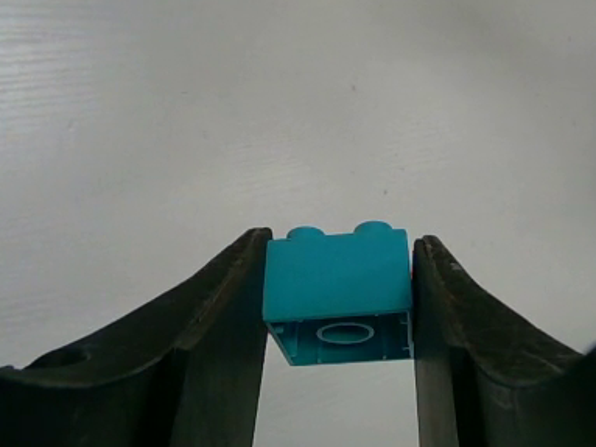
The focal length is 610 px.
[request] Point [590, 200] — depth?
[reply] About 453 mm
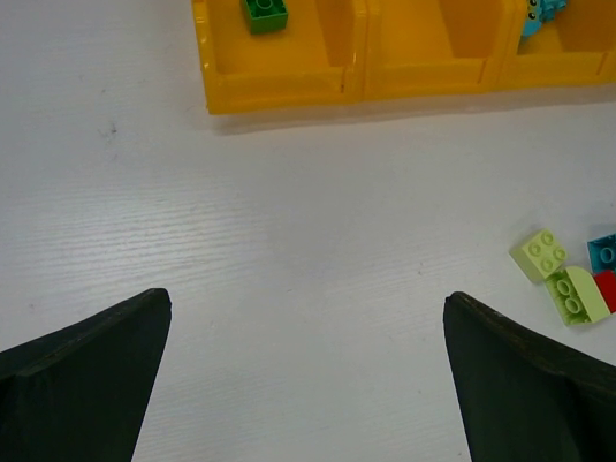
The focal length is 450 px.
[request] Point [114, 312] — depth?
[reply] About 120 mm
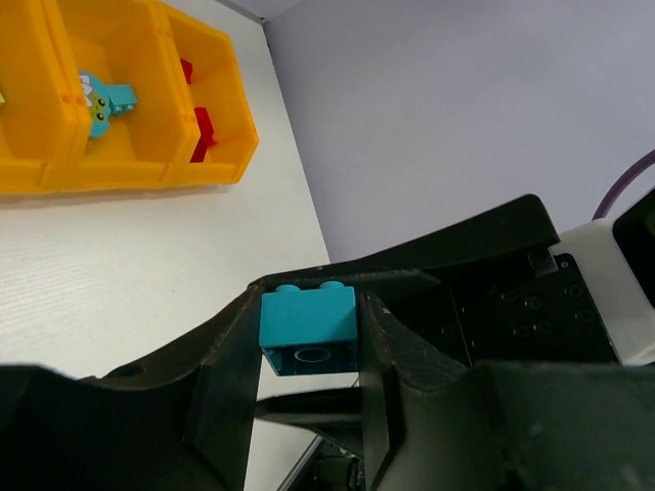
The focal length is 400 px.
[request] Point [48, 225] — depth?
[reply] About 332 mm
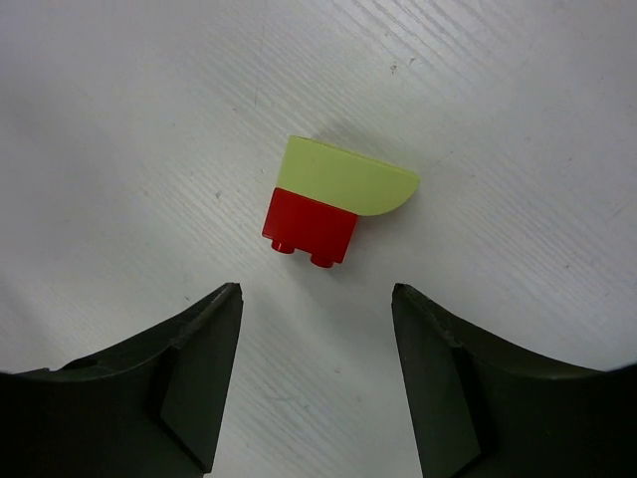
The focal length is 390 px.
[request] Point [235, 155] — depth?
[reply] About 172 mm
